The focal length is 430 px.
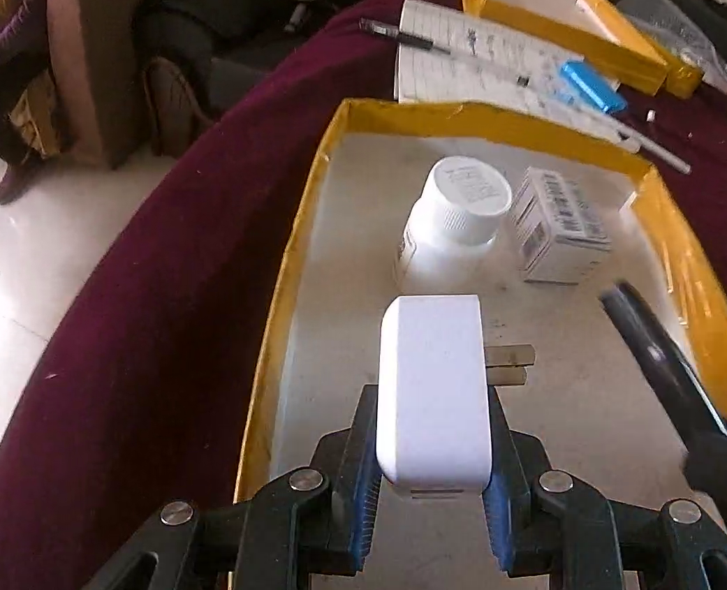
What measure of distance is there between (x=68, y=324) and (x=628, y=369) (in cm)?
24.7

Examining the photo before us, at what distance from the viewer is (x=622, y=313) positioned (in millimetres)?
119

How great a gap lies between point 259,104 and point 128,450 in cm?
19.3

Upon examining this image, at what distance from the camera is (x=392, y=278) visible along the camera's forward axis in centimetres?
17.7

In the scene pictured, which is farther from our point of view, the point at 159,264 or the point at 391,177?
the point at 391,177

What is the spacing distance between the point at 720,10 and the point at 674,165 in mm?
1483

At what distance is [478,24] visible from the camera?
0.325 meters

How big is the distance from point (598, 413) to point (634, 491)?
39 millimetres

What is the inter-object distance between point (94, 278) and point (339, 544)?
152 millimetres

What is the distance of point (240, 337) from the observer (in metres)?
0.154

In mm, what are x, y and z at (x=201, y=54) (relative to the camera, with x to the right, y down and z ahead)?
(-446, -615, 936)

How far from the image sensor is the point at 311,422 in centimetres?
14.0

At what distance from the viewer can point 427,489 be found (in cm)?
8.1

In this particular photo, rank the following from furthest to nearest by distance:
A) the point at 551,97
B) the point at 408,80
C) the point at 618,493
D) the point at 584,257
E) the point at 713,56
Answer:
the point at 713,56
the point at 551,97
the point at 408,80
the point at 584,257
the point at 618,493

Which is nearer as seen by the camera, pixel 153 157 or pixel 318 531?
pixel 318 531

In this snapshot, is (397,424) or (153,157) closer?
(397,424)

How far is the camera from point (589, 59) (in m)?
0.341

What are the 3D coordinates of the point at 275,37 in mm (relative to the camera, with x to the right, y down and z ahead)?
(-261, -685, 989)

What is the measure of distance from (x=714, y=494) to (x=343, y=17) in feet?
1.306

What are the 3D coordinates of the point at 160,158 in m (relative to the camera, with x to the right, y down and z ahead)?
(-0.662, -0.422, 1.213)

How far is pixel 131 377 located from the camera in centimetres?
13.7

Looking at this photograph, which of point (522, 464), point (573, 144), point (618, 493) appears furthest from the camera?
point (573, 144)

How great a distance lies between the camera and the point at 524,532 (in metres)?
0.066
